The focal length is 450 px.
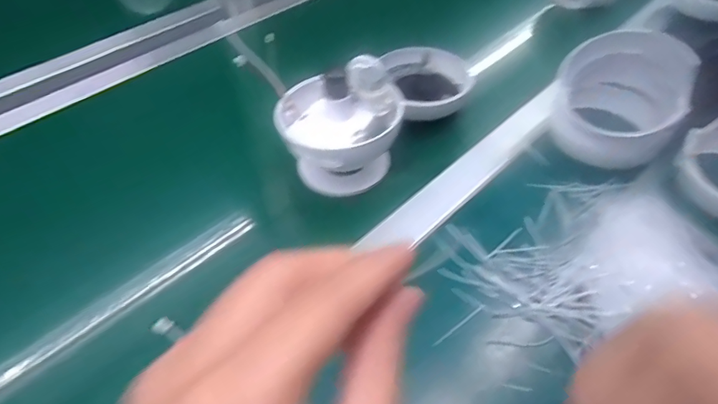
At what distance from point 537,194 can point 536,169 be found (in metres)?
0.035

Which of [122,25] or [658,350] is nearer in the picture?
[658,350]

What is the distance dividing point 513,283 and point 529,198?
0.105 meters

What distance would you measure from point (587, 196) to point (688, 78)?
147 mm

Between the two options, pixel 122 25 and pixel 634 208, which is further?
pixel 122 25

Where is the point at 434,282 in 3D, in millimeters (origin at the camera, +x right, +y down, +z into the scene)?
(63, 67, 380)

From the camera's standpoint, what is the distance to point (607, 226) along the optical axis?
1.362 ft

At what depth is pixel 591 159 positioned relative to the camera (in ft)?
1.557

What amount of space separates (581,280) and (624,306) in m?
0.036

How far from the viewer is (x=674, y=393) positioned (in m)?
0.133

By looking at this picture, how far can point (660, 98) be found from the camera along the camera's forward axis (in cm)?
49.2

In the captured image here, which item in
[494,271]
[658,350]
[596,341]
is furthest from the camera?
[494,271]

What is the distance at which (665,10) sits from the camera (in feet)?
2.206

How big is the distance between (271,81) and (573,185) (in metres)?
0.319

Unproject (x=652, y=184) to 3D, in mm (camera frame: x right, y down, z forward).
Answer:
(296, -17, 458)

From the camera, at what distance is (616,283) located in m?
0.368

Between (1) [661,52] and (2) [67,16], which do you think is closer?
(1) [661,52]

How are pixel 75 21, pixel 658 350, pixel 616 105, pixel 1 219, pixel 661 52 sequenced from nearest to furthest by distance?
pixel 658 350 → pixel 661 52 → pixel 616 105 → pixel 1 219 → pixel 75 21

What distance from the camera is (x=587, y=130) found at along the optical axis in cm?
46.3

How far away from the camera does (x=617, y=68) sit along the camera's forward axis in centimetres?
50.6

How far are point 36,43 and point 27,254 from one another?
0.487m

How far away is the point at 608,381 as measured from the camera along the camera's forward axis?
0.502ft

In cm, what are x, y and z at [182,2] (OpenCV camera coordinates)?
(-39.2, -44.3, 100.7)
